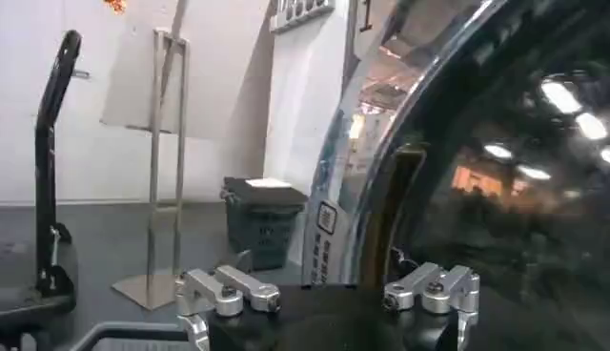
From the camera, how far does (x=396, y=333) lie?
0.389ft

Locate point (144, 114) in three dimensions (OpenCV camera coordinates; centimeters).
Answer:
(-61.7, -24.6, 116.9)

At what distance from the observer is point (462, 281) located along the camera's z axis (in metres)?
0.143

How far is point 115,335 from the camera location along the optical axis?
61.8 cm

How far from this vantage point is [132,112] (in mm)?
1147

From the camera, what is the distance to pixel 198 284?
139 millimetres

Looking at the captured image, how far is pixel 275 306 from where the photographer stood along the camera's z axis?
5.17 inches

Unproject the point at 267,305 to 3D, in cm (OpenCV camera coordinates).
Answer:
(-1.7, 5.2, 12.9)

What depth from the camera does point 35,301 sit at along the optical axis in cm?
73.4

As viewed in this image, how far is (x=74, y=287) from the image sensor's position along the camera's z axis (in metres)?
0.832

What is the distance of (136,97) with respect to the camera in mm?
1143
